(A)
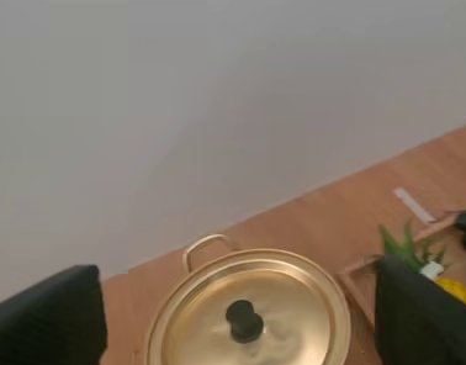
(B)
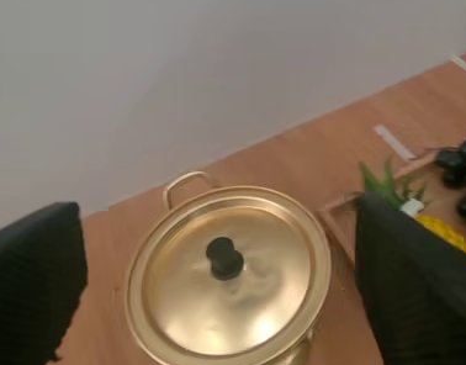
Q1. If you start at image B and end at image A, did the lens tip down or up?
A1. up

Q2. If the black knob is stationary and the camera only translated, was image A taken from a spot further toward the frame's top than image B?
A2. yes

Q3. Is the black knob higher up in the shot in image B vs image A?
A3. yes

